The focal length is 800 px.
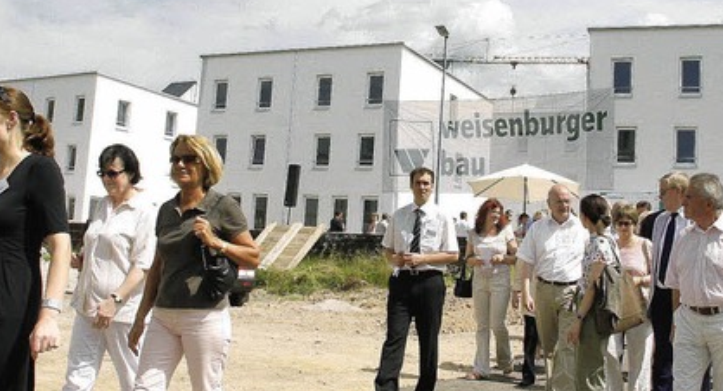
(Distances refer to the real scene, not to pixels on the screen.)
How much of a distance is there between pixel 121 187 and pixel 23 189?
179 cm

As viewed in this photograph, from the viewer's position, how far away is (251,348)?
11548 mm

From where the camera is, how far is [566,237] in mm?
6922

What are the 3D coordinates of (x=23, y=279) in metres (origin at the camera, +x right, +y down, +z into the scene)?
(-1.39, 0.35, 3.36)

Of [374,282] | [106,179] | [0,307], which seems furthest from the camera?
[374,282]

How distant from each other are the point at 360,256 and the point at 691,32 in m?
20.7

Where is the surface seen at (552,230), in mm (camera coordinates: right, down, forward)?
(1696, 315, 6995)

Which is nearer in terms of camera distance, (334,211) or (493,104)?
(493,104)

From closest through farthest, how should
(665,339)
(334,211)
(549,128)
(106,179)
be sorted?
(106,179) → (665,339) → (549,128) → (334,211)

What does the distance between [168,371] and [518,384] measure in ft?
17.7

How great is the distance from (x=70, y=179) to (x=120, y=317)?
44.7m

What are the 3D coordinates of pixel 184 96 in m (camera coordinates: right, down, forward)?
(-13.77, -7.74, 63.13)

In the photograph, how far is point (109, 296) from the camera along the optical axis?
5032 millimetres

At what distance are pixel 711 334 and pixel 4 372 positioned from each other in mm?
3987

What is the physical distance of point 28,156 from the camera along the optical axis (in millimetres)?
3563

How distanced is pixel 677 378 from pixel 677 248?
2.92ft

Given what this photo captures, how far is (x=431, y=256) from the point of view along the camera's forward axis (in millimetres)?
6693

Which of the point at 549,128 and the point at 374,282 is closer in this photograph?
the point at 374,282

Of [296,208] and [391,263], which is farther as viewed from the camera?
[296,208]

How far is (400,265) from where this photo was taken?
6.78m

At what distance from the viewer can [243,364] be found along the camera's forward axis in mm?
10066

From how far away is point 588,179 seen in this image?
98.7 feet

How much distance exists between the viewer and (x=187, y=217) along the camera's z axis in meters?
4.35
